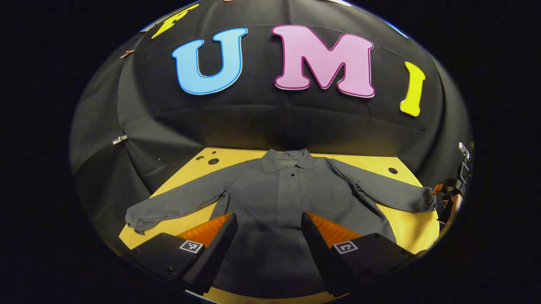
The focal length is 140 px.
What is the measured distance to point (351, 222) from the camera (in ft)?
0.870

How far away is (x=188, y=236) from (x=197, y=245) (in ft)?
0.077

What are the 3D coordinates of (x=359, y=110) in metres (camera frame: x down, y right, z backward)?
(-0.184, 0.329, -0.392)

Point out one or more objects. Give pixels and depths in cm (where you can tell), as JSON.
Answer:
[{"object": "yellow wooden table", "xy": [405, 230]}, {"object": "dark grey long-sleeved shirt", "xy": [287, 199], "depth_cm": 38.4}, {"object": "small metal clip", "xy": [119, 139]}]

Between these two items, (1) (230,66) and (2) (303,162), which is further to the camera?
(2) (303,162)

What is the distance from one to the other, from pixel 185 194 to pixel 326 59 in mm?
691

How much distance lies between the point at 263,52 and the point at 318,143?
0.454m

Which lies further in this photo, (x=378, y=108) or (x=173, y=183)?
(x=173, y=183)

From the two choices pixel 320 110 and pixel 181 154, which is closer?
pixel 320 110

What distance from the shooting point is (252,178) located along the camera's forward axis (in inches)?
18.76

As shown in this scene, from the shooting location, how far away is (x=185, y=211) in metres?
0.323

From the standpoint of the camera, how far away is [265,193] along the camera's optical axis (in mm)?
410

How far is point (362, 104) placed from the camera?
1.224 feet

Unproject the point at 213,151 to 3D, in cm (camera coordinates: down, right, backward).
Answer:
(-2.3, -31.6, -71.2)

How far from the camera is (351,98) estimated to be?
1.214ft

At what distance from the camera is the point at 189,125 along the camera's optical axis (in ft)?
1.920

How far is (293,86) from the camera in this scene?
0.387 m

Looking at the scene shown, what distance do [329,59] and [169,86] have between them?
2.159ft
